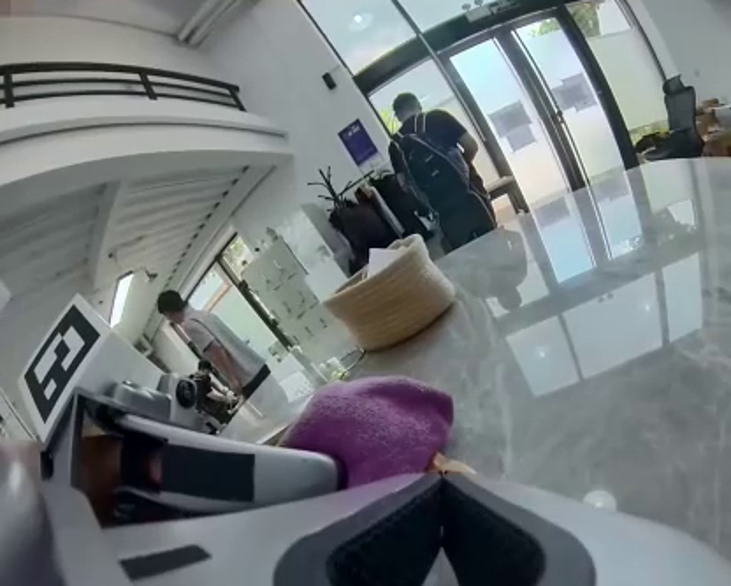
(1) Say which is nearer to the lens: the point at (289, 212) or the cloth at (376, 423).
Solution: The cloth at (376, 423)
